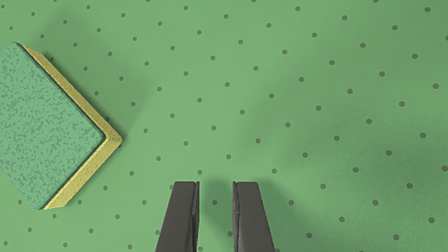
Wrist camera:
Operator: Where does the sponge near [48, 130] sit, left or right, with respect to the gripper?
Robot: Left.
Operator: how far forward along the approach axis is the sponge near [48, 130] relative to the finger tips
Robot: 1.6 in.
